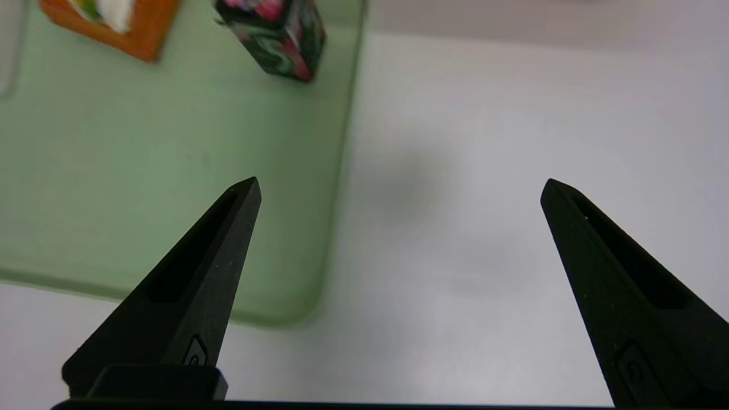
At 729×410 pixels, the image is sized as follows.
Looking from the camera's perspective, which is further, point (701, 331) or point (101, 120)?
point (101, 120)

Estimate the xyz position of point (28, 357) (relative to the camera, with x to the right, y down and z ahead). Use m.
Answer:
(-0.248, 0.108, 0.270)

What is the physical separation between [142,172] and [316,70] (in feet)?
0.509

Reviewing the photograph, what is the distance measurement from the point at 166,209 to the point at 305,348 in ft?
0.482

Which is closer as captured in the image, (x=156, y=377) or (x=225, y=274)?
(x=156, y=377)

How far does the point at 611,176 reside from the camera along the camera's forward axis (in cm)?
26.4

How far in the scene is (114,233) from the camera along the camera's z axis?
0.913ft

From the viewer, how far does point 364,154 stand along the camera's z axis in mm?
277

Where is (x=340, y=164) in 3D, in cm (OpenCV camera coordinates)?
(-2.0, -3.3, 27.6)

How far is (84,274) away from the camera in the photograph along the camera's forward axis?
275mm

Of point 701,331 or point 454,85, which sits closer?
point 701,331

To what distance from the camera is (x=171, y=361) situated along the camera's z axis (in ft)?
0.227

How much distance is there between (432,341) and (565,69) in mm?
225

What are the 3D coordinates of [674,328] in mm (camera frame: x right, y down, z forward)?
(60, 23, 72)

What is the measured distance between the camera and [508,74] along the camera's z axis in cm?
28.0

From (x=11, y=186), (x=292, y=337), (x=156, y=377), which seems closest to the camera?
(x=156, y=377)

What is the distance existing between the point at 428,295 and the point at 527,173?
0.370 ft

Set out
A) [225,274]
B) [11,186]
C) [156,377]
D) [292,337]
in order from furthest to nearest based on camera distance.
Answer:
[11,186], [292,337], [225,274], [156,377]

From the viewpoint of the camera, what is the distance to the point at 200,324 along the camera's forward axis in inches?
3.22

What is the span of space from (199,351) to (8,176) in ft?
1.069

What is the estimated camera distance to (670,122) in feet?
0.876

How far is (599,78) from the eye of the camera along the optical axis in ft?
0.904
